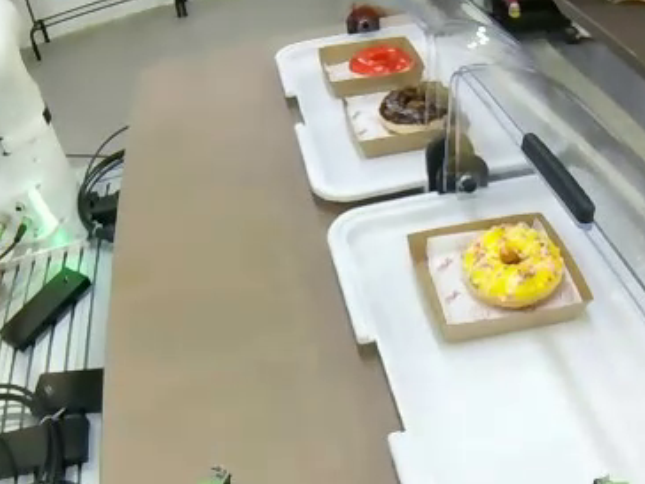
Should a person facing the camera turn left to look at the yellow donut near [512, 265]?
yes
Rotating the image by a full turn, which half holds the brown tray near [638, 32], left or right?
right
